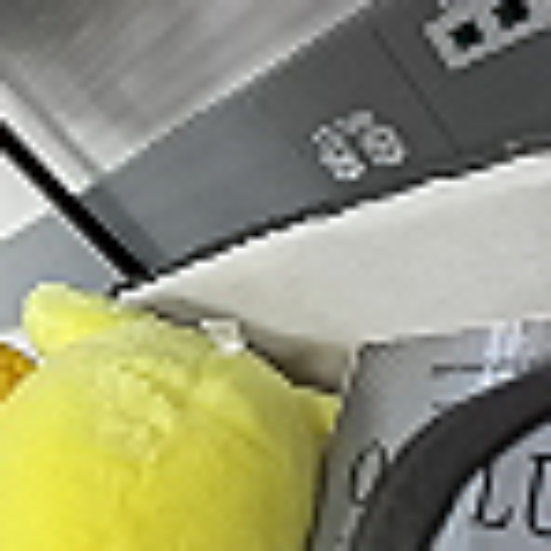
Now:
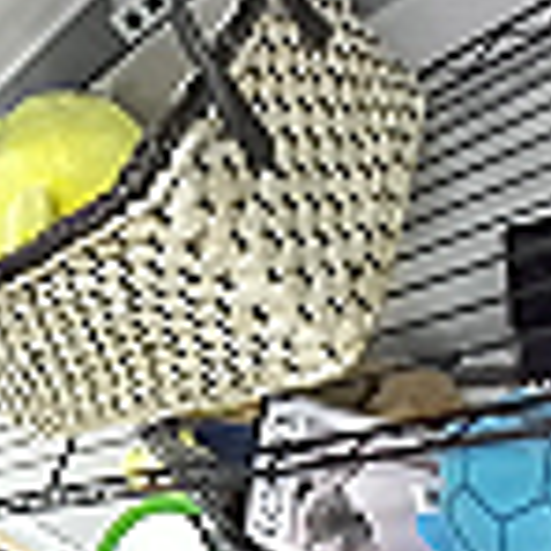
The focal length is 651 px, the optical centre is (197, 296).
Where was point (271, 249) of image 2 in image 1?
out of view
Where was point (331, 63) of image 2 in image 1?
out of view
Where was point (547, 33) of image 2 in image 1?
out of view
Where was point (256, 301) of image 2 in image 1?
out of view
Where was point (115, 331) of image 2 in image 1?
out of view
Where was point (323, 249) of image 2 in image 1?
out of view
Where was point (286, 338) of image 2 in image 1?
out of view
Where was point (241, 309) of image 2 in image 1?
out of view
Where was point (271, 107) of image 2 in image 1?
out of view
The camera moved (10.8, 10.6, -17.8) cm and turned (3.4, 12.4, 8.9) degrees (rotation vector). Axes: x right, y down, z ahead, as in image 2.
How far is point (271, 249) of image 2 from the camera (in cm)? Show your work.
Same point in image 1: out of view, so can't triangulate
Estimated depth ≈ 36.1 cm
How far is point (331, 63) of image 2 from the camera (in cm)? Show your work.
Same point in image 1: out of view, so can't triangulate
Estimated depth ≈ 43.8 cm
